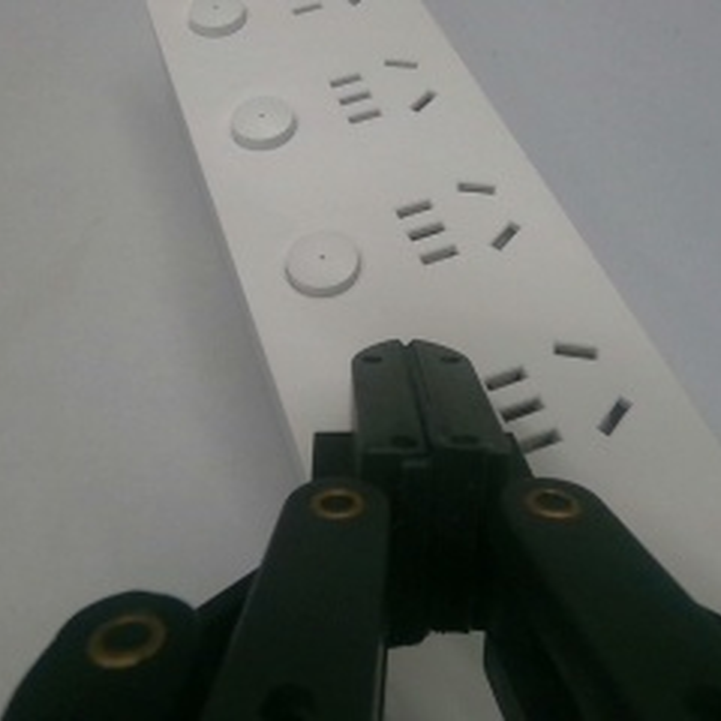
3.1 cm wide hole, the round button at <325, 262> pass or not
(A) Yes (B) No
A
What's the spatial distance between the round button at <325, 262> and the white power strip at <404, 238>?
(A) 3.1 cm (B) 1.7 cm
B
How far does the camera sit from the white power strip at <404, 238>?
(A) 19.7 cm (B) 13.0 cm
B
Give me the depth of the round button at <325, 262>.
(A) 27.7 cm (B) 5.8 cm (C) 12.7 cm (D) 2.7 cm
C
